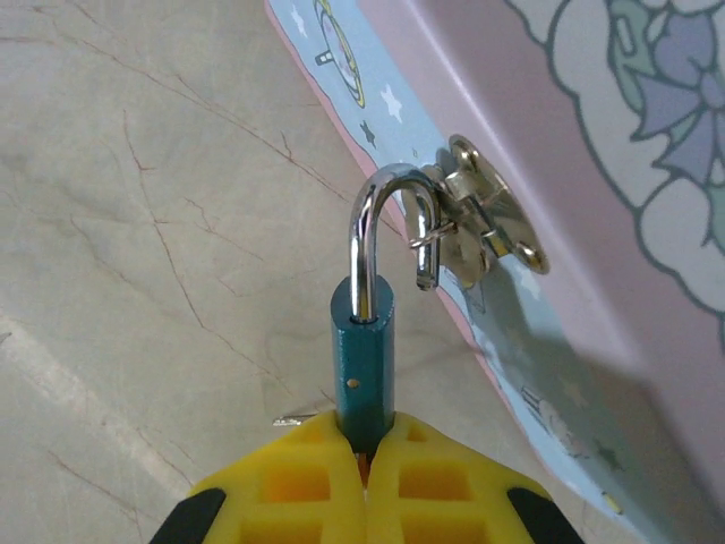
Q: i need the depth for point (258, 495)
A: Looks like 2.5 in.
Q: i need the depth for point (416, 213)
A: Looks like 3.0 in.
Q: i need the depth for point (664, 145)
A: Looks like 2.0 in.
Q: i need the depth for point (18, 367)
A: Looks like 4.4 in.
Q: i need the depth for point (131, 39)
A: Looks like 4.7 in.
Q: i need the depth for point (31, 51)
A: Looks like 4.6 in.
